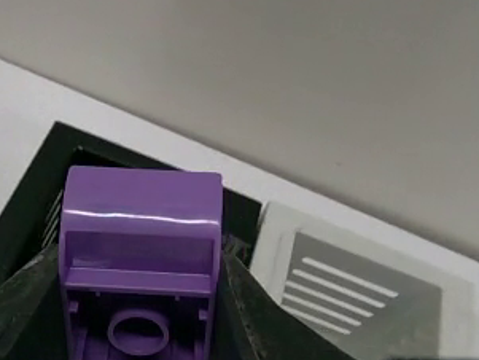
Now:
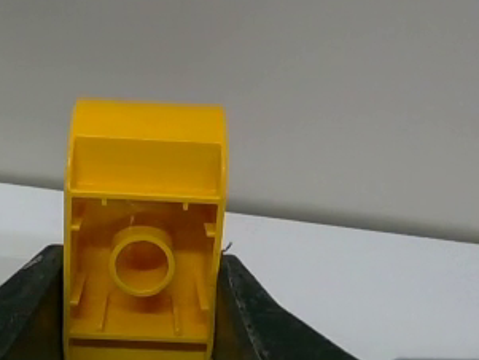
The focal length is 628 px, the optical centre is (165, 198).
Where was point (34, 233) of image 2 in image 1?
hidden
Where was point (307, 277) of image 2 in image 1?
[478, 311]
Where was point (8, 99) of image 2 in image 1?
[278, 93]
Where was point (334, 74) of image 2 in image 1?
out of view
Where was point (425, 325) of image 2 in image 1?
out of view
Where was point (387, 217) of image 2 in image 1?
out of view
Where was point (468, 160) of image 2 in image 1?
out of view
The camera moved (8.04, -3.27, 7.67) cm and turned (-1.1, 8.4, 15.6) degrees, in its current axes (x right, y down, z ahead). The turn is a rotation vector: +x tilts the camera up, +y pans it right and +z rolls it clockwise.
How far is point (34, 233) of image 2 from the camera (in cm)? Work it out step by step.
In image 1: hidden, so can't triangulate
Depth ≈ 39.1 cm
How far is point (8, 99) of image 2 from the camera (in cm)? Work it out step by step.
In image 1: (278, 93)
Lens distortion: small
Corrected for the turn = (278, 93) rotated by (1.1, -8.4, -15.6) degrees = (153, 68)
Disparity in x = 153 - 8 = 145 px
Pixels from centre = 153 - 165 = -12 px
Depth = (focal length × move right - pixels from centre × move ahead) / disparity = (628 × 8.04 - (-12) × 7.67) / 145 = (5049.12 - (-92.04)) / 145 = 5141.16 / 145 = 35.5 cm
